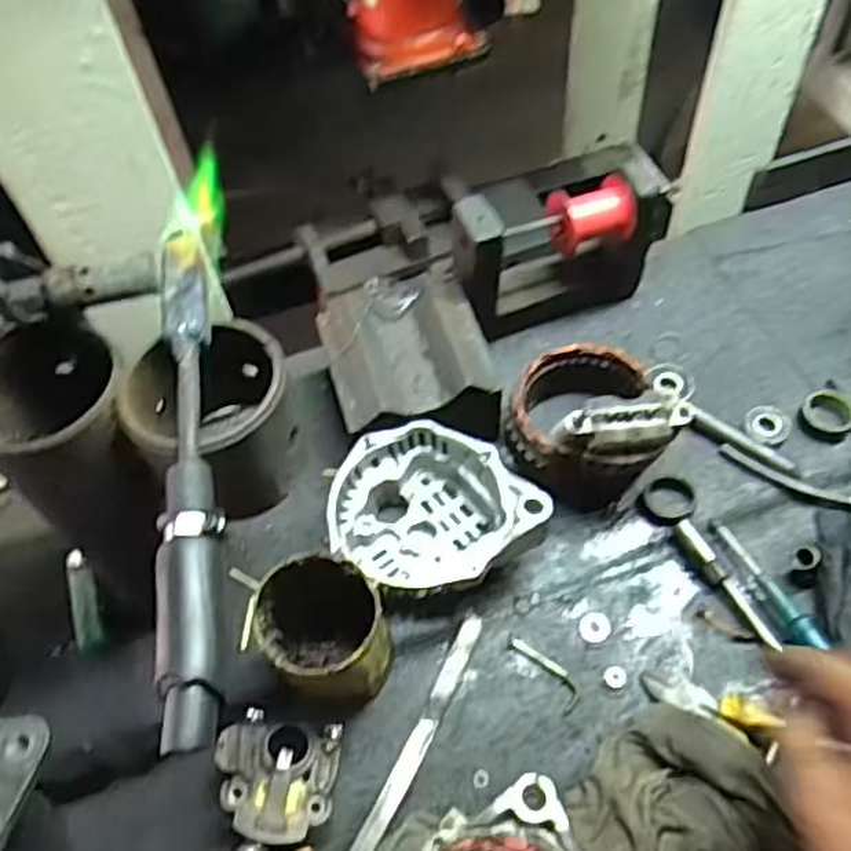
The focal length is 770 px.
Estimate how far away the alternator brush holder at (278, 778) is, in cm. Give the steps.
Edges: (254, 706), (254, 850)
True size ≈ 9.2 cm
Size in pixels = 850 − 706 = 144 px
Distance = focal length × true size ÷ size in pixels = 770 × 9.2 ÷ 144 = 49.2 cm
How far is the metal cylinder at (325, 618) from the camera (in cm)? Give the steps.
Edges: (240, 639), (392, 640)
True size ≈ 9.7 cm
Size in pixels = √((392 − 240)² + (640 − 639)²) = 152 px
Distance = focal length × true size ÷ size in pixels = 770 × 9.7 ÷ 152 = 49.1 cm
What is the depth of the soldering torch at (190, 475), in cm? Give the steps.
Edges: (197, 227), (186, 753)
True size ≈ 25.2 cm
Size in pixels = √((197 − 186)² + (753 − 227)²) = 526 px
Distance = focal length × true size ÷ size in pixels = 770 × 25.2 ÷ 526 = 36.9 cm
